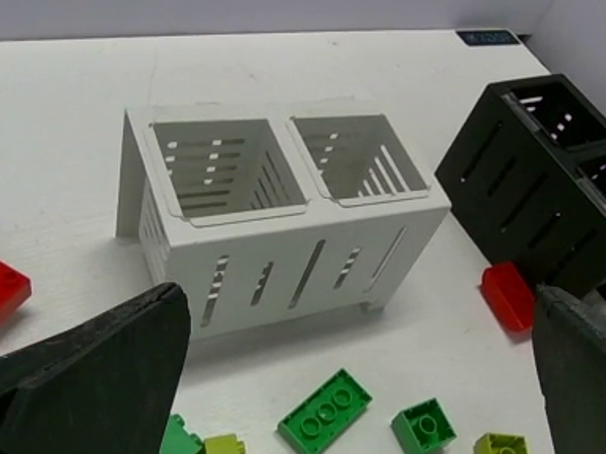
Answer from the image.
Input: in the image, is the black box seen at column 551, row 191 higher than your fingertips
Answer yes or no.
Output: Yes.
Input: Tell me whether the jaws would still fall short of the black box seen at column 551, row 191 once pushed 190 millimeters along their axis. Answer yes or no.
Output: Yes.
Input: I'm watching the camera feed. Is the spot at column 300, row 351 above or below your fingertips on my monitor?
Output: Below.
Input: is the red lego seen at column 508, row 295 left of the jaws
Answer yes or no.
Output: No.
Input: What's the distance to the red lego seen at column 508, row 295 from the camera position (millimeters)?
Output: 537 millimeters.
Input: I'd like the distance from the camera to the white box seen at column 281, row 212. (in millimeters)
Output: 360 millimeters.
